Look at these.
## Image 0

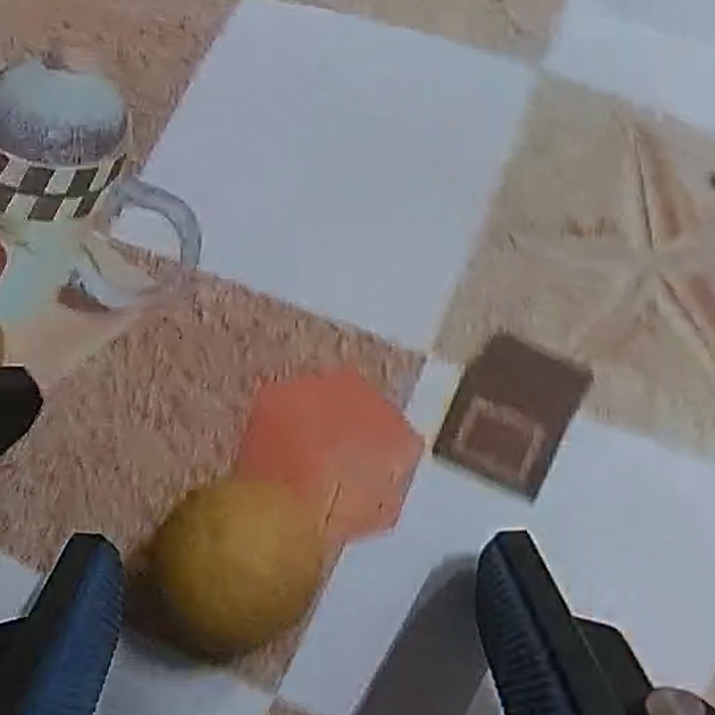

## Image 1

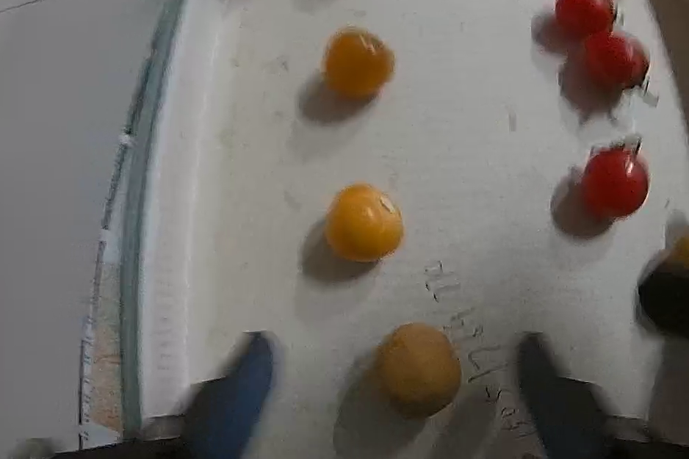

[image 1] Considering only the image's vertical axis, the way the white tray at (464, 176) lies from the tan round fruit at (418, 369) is up.
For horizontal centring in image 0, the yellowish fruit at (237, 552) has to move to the right.
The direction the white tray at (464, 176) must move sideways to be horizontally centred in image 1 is left.
